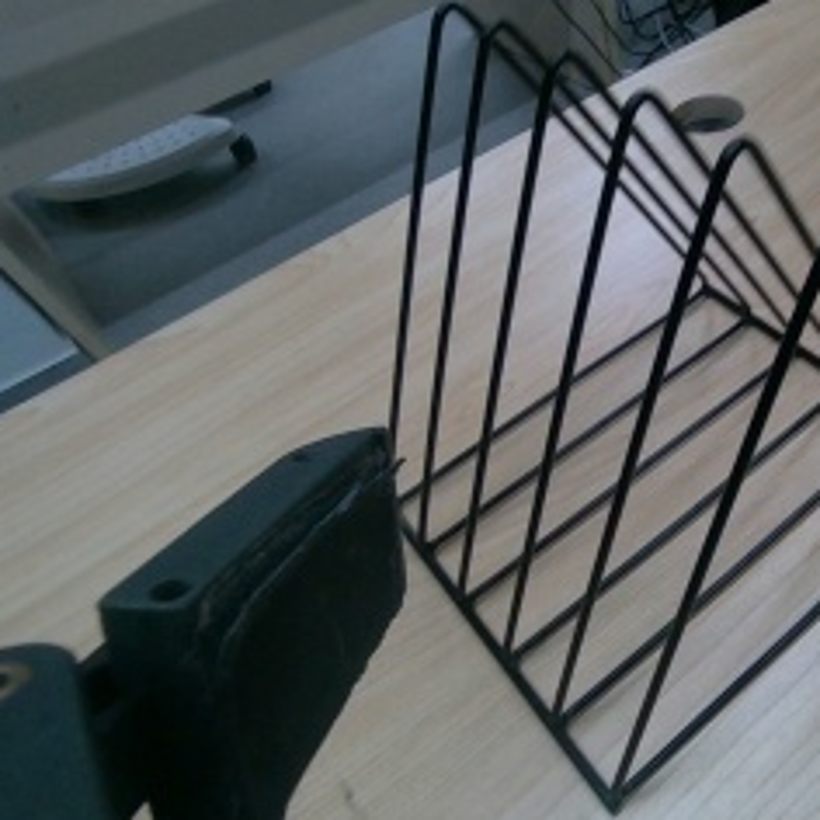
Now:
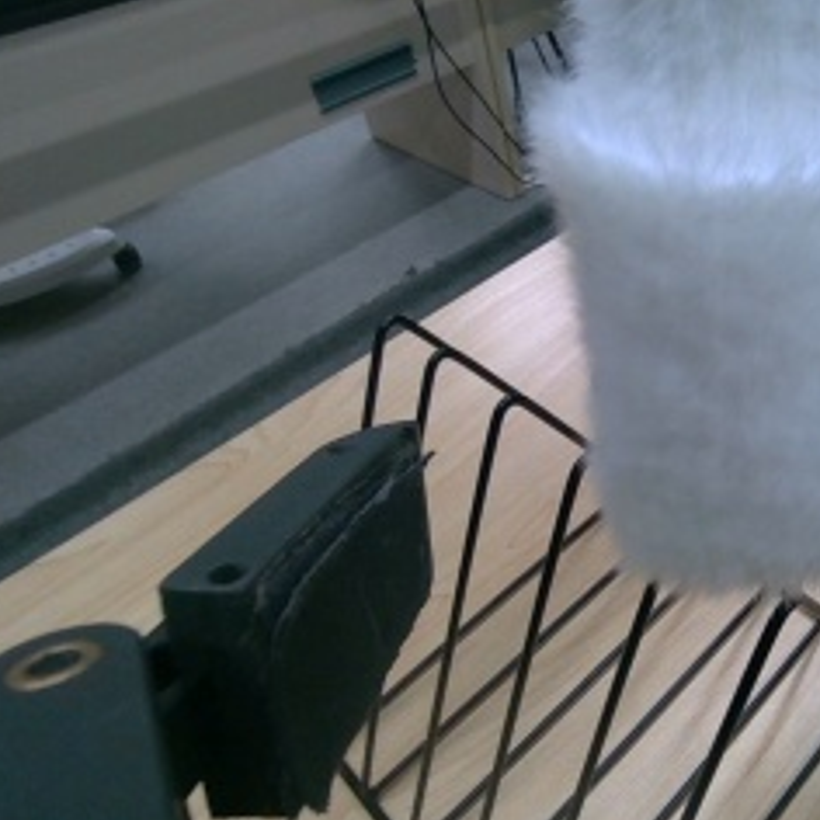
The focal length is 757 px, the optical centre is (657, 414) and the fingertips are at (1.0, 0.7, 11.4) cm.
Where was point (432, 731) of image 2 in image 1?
[474, 509]
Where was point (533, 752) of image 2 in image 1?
[560, 544]
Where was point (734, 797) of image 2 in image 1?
[796, 575]
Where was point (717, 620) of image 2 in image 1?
[784, 418]
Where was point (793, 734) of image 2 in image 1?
out of view
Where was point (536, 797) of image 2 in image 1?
[561, 579]
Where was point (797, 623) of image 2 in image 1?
out of view
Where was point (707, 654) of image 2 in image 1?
[770, 448]
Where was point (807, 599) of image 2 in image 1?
out of view
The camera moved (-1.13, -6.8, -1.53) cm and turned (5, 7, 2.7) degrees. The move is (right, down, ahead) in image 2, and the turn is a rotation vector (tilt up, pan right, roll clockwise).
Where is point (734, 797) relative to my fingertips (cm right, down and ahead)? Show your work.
Match in image 1: (796, 575)
Lens distortion: small
With the camera's turn undone = (796, 575) rotated by (-5, -7, -2.7) degrees = (713, 638)
Disparity in y = 638 - 797 = -159 px
Pixels from centre = 638 - 414 = 224 px
Depth = (focal length · move down - pixels from centre · move ahead) / disparity = (757 · (-6.8) - 224 · (-1.53)) / (-159) = (-5147.6 - (-342.72)) / (-159) = -4804.88 / (-159) = 30.2 cm
Right of the camera ≈ 3.1 cm
Down from the camera ≈ 15.4 cm
Offset = (right, down, depth) - fingertips = (3.1, 15.4, 30.2) - (1.0, 0.7, 11.4) = (2.1, 14.7, 18.8) cm
Is that point where the fingertips would close? no
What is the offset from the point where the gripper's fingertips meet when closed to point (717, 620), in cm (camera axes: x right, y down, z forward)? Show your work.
Match in image 1: (784, 418)
Lens distortion: small
With the camera's turn undone = (784, 418) rotated by (-5, -7, -2.7) degrees = (692, 480)
Disparity in y = 480 - 620 = -140 px
Pixels from centre = 480 - 414 = 66 px
Depth = (focal length · move down - pixels from centre · move ahead) / disparity = (757 · (-6.8) - 66 · (-1.53)) / (-140) = (-5147.6 - (-100.98)) / (-140) = -5046.62 / (-140) = 36.0 cm
Right of the camera = (x - centre x) · depth / focal length = (717 - 657) · 36.0 / 757 = 2.9 cm
Down from the camera = (y - centre y) · depth / focal length = (620 - 414) · 36.0 / 757 = 9.8 cm
Offset = (right, down, depth) - fingertips = (2.9, 9.8, 36.0) - (1.0, 0.7, 11.4) = (1.9, 9.1, 24.6) cm
Is that point where the fingertips would close? no
